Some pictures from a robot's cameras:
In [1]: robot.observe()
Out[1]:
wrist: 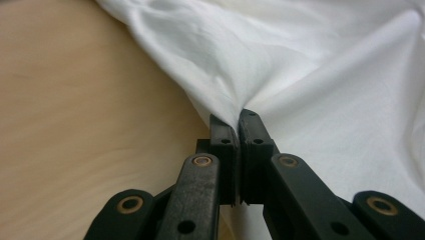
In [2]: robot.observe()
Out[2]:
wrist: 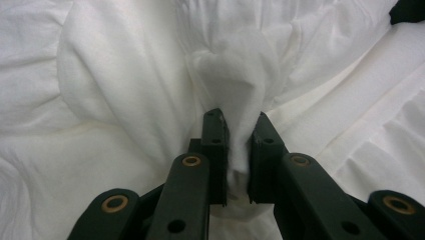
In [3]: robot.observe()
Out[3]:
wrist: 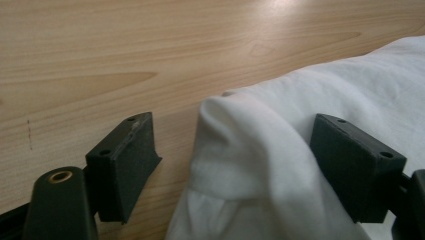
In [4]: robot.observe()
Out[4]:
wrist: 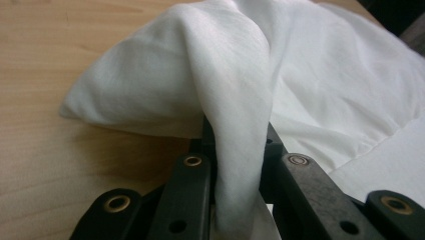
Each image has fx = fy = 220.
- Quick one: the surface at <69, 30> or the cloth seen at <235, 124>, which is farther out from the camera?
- The surface at <69, 30>.
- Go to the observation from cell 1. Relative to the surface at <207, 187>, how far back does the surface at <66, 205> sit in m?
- About 0.105 m.
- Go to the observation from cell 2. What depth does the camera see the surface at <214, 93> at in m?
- About 0.112 m.
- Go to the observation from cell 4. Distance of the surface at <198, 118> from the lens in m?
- About 0.110 m.
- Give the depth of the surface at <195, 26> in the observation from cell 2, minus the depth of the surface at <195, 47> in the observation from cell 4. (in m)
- 0.037 m.
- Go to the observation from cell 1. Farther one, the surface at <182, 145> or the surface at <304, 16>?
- The surface at <304, 16>.
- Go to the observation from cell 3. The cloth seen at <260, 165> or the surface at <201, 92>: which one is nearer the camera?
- The cloth seen at <260, 165>.
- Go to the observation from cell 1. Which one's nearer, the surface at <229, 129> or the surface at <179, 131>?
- The surface at <229, 129>.
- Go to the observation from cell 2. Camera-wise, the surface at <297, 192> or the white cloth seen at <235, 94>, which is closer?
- The surface at <297, 192>.
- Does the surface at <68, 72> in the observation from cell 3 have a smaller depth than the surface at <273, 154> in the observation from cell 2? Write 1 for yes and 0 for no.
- 0
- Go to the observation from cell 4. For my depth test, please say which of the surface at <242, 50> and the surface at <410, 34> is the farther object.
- The surface at <410, 34>.
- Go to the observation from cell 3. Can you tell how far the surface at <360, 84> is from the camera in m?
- About 0.126 m.
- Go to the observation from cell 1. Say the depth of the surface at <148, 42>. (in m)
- About 0.169 m.
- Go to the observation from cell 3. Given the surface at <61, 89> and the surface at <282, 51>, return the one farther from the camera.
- The surface at <282, 51>.
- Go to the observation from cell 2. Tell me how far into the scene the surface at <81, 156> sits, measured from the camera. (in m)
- About 0.121 m.
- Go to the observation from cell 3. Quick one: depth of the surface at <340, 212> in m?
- About 0.075 m.
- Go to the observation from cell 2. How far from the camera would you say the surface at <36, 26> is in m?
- About 0.141 m.
